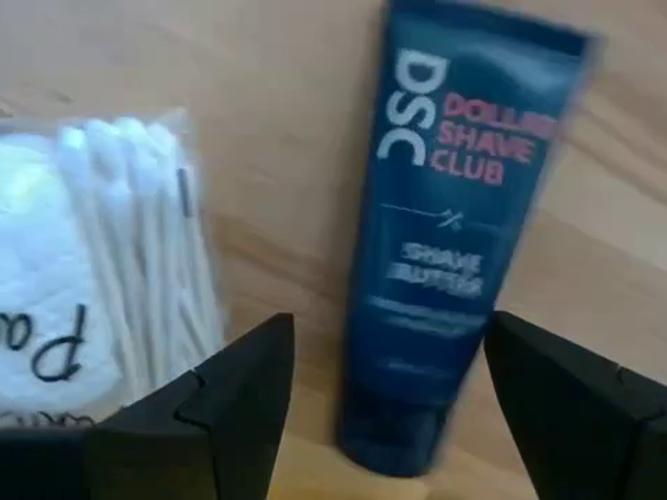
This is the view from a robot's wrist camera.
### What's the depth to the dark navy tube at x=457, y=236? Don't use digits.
eighty-seven millimetres

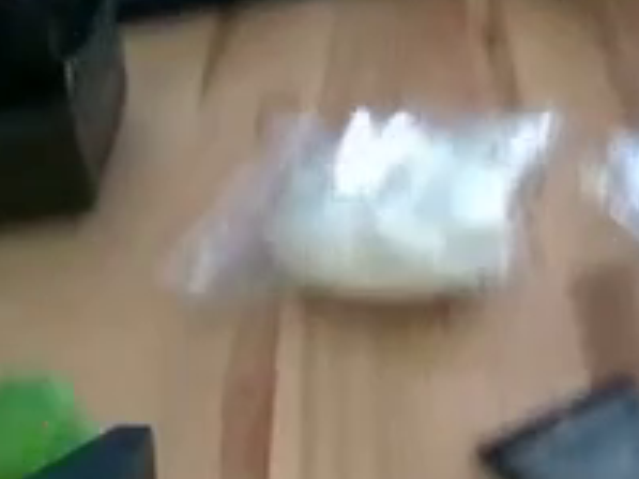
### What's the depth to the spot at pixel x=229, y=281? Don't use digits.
three hundred forty-one millimetres

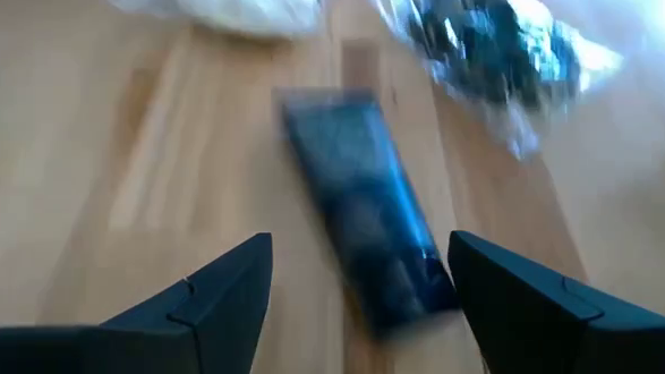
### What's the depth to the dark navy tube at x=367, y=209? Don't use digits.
one hundred nineteen millimetres

